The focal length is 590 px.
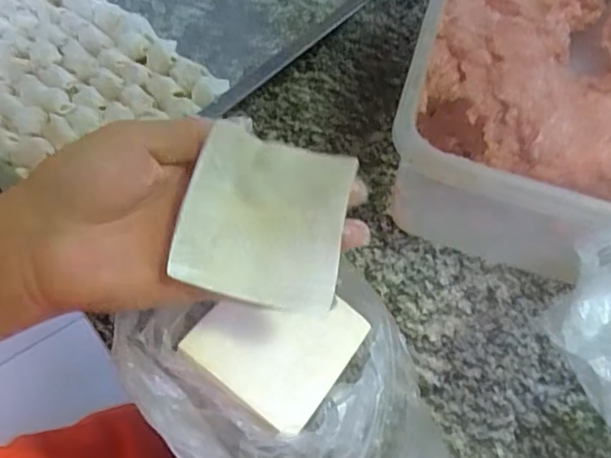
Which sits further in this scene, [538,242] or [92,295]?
[538,242]

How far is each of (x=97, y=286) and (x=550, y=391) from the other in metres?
0.263

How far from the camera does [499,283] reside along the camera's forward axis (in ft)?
1.272

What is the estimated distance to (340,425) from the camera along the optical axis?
29.0 centimetres

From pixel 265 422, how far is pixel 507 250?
194 mm

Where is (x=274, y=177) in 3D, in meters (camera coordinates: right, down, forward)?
(-0.015, -0.024, 0.275)

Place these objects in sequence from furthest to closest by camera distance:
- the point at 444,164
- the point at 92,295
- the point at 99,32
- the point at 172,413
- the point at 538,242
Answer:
1. the point at 99,32
2. the point at 538,242
3. the point at 444,164
4. the point at 172,413
5. the point at 92,295

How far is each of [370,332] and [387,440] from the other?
5.8 centimetres

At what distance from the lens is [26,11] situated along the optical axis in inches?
18.15

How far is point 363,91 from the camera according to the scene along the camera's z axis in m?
0.476

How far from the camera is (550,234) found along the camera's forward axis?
350 mm

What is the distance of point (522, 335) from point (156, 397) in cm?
22.3

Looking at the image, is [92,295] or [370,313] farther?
[370,313]

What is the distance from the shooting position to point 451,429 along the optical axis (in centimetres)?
33.2

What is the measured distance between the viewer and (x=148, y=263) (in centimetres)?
26.2

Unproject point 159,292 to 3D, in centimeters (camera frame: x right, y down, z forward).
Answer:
(-6.6, 2.8, 26.4)

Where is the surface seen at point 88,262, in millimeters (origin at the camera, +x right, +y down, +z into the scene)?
(-93, 14, 253)

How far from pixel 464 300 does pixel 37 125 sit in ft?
1.003

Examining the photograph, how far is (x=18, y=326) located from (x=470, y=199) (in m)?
0.243

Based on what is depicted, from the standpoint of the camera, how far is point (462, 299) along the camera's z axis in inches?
14.87

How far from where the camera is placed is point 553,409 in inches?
13.48

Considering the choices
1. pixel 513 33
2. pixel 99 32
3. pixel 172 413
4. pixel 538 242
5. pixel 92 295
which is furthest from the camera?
pixel 99 32

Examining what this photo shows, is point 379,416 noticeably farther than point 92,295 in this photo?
Yes
